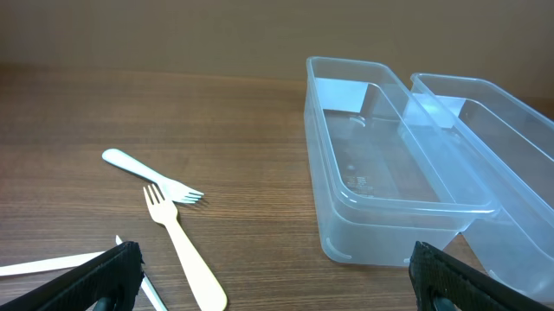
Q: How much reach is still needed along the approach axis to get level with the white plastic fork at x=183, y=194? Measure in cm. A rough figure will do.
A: 20 cm
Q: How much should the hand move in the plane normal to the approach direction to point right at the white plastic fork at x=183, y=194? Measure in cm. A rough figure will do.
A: left: 11 cm; down: 11 cm
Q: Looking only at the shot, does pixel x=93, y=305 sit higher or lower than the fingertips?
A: lower
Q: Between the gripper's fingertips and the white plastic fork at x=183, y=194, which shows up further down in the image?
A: the gripper's fingertips
